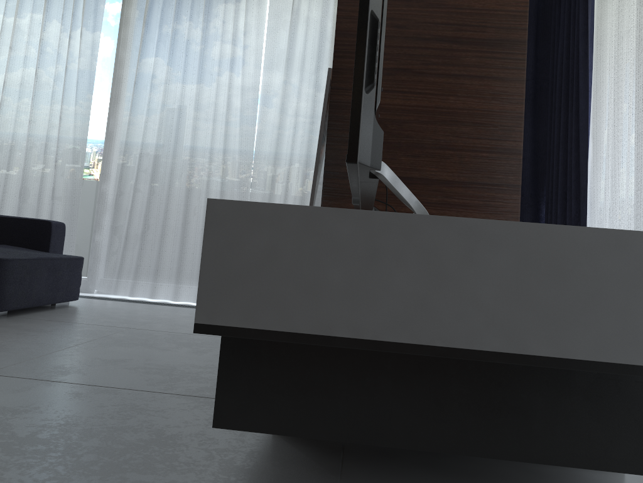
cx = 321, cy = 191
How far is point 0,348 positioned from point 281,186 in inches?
90.0

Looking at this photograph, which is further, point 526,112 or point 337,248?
point 526,112

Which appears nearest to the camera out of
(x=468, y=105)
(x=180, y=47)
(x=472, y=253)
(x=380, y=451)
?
(x=472, y=253)

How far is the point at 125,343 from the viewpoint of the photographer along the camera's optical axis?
7.55 ft

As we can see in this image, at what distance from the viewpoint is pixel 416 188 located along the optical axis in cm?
224

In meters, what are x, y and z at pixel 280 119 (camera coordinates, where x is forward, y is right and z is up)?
(3.99, -0.30, 0.52)

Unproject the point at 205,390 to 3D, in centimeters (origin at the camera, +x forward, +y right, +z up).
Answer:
(167, -35, -59)

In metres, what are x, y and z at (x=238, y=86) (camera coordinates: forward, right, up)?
(4.13, -0.62, 0.78)

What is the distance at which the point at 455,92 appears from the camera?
7.47 ft

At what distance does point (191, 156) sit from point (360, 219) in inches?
133

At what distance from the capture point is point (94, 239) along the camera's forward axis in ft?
13.7

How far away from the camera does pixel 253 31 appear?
4.16 m

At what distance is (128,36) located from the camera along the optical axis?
421cm

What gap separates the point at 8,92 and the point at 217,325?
13.9 feet

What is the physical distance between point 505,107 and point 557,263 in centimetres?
158

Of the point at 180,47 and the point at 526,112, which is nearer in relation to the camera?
the point at 526,112

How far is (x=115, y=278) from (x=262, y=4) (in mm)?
2283

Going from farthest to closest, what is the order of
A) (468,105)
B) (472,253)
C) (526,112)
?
(526,112), (468,105), (472,253)

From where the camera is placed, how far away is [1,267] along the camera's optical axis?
2628 millimetres

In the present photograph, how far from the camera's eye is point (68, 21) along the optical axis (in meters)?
4.34

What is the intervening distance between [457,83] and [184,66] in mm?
2490

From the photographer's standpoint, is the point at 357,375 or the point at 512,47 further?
the point at 512,47

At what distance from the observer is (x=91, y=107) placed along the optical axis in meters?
4.34
